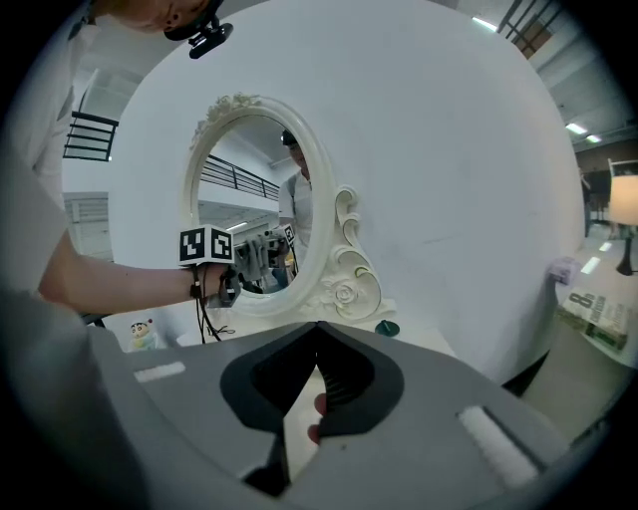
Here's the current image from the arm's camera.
**Question:** Say which is more distant from the camera: pixel x=443, y=159 or pixel x=239, y=187. Answer in JSON.
**Answer:** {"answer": "pixel x=239, y=187"}

**Question:** Between pixel x=212, y=159 and pixel x=427, y=340, which is at greater depth? Answer in JSON.
**Answer:** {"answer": "pixel x=212, y=159"}

**Question:** How far is pixel x=191, y=223 from where the picture was taken, in centimeters? Answer in JSON.
**Answer:** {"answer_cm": 44.0}

**Question:** How far off is pixel x=364, y=316 from whoever took this picture, in centimeters? Answer in JSON.
**Answer:** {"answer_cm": 34.5}

**Question:** How long would a straight line from pixel x=443, y=159 to pixel x=325, y=138 be, in centimeters? Answer in JSON.
**Answer:** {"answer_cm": 27.8}

**Question:** I need to know if pixel x=325, y=138 is closer than 65 cm to the camera. Answer in JSON.
**Answer:** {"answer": true}

